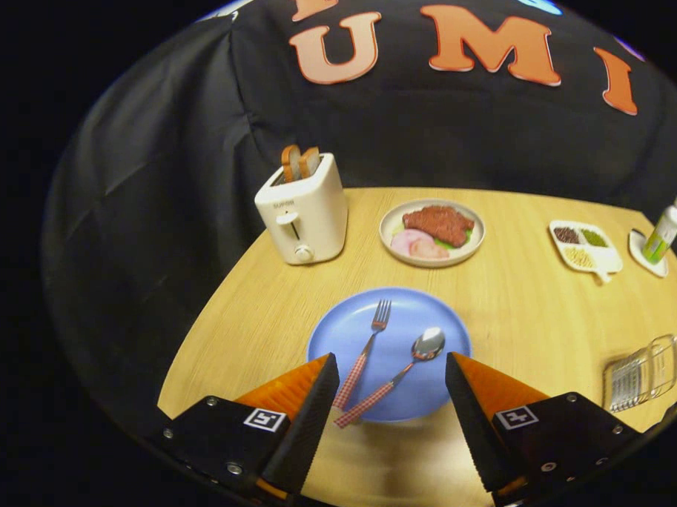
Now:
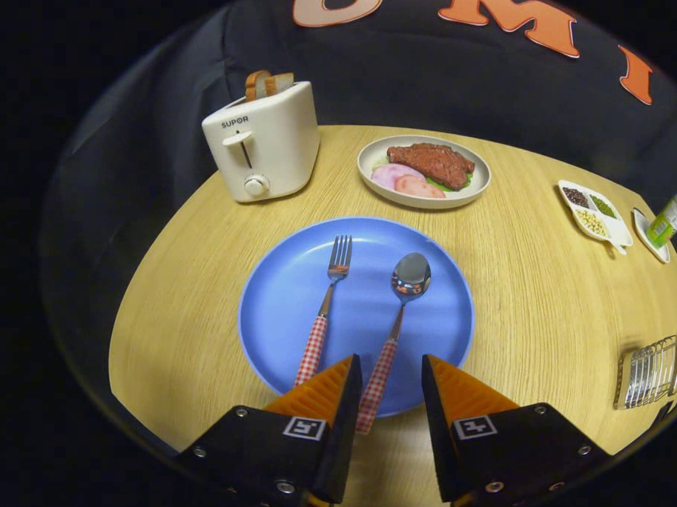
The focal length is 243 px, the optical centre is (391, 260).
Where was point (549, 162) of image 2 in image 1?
[544, 202]
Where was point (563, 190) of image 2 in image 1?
[553, 230]
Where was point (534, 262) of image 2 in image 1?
[520, 300]
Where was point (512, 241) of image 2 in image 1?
[502, 285]
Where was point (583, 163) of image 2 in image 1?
[580, 193]
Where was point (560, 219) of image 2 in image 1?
[548, 259]
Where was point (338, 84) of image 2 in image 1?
[354, 144]
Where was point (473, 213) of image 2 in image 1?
[471, 266]
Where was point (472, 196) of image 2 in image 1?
[471, 252]
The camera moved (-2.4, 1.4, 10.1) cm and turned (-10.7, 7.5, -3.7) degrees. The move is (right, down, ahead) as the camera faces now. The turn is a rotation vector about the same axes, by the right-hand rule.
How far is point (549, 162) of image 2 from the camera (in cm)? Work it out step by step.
Match in image 1: (544, 202)
Lens distortion: too large to triangulate
Estimated depth ≈ 43.2 cm
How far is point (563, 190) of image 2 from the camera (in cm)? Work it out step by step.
Match in image 1: (553, 230)
Lens distortion: too large to triangulate
Estimated depth ≈ 33.9 cm
